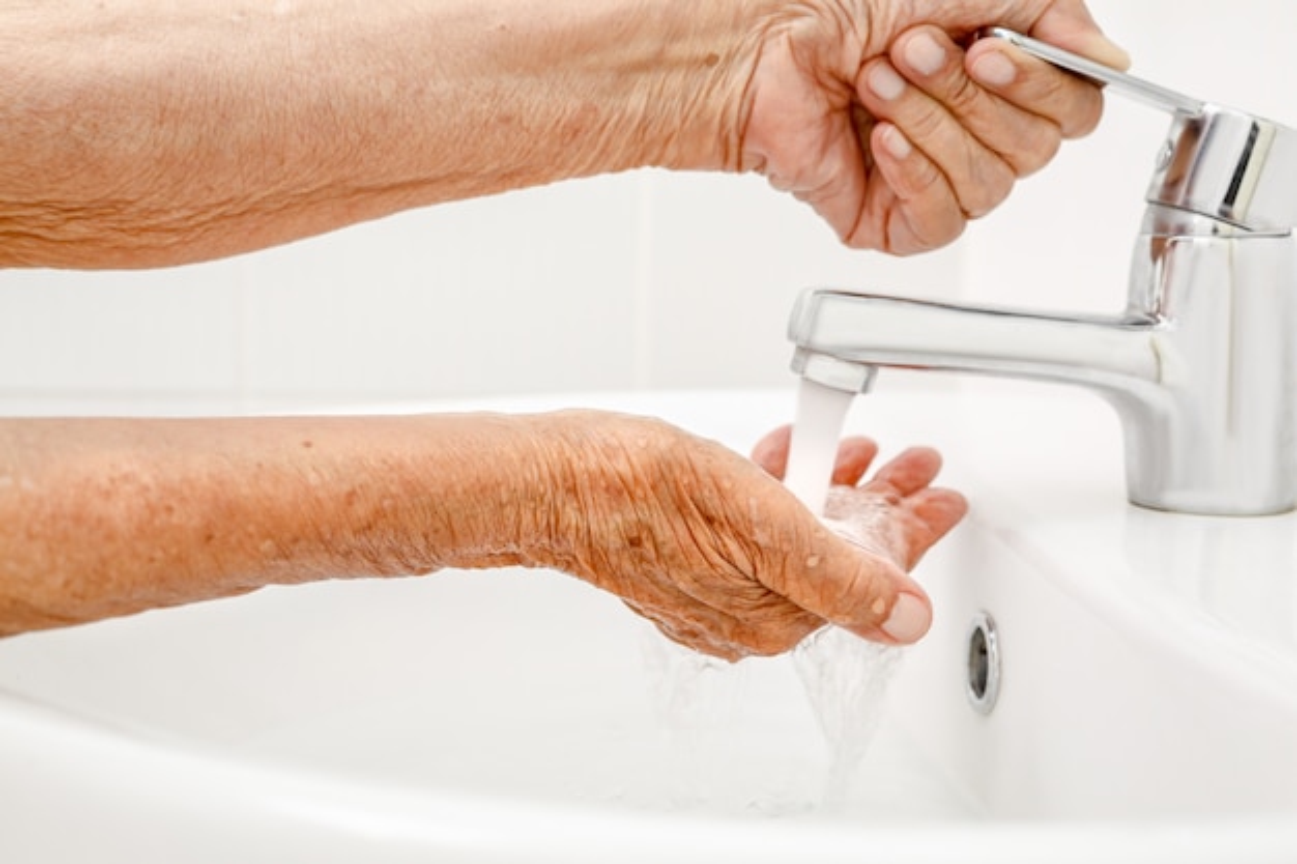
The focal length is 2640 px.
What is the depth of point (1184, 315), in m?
0.794
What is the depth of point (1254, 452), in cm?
79.5
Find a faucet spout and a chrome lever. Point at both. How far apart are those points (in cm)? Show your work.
Faucet spout: pixel (974, 340), depth: about 77.7 cm
Chrome lever: pixel (1101, 73), depth: about 80.7 cm
Offset in the image plane: about 9.3 cm
Depth offset = 80.7 - 77.7 = 3.0 cm
Straight-line distance = sqrt(offset in the image plane^2 + depth offset^2) = sqrt(9.3^2 + 3.0^2) = 9.8 cm
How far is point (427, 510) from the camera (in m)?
0.666
